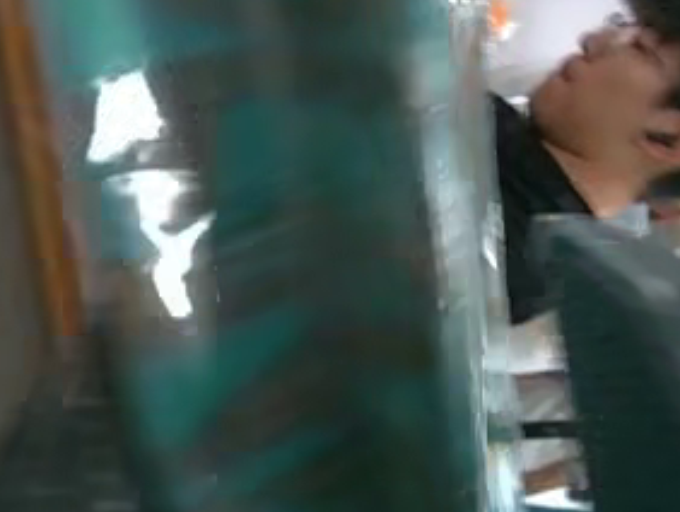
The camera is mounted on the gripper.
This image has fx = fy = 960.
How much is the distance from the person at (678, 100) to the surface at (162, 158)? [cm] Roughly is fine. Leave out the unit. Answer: 94
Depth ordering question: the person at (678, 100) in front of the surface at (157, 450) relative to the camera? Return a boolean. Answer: False
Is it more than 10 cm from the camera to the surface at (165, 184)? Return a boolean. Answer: False
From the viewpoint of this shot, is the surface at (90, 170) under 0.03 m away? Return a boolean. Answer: False
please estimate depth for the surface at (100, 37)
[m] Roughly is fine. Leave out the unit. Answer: 0.06
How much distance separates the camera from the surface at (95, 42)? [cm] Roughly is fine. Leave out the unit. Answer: 6
